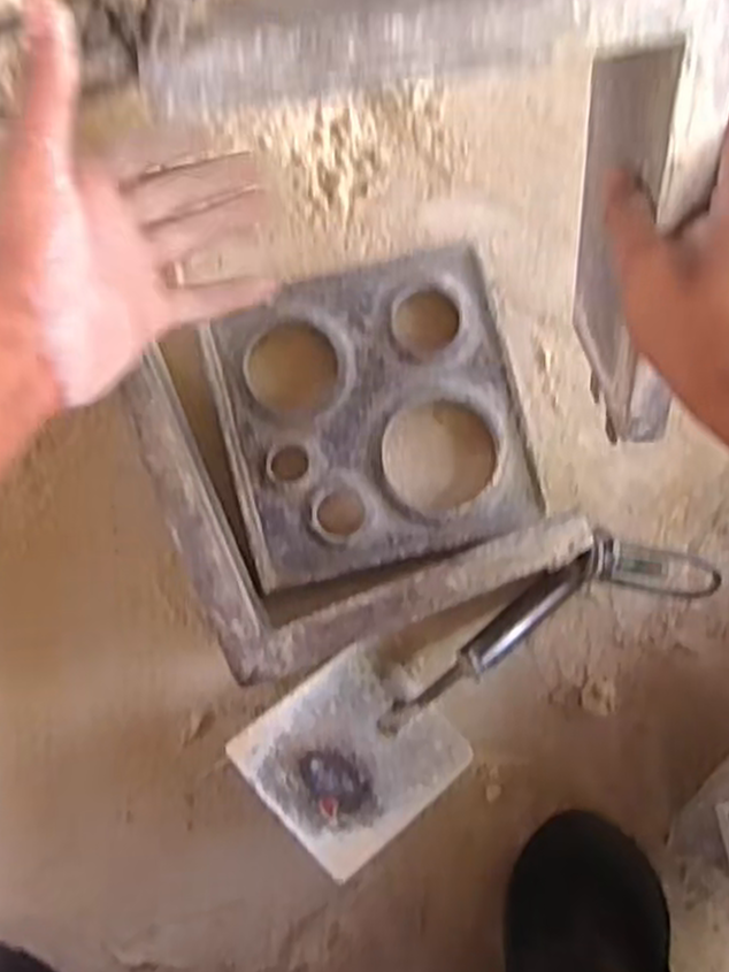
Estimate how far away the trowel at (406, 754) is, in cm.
59.4
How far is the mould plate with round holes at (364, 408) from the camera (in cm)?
62.5
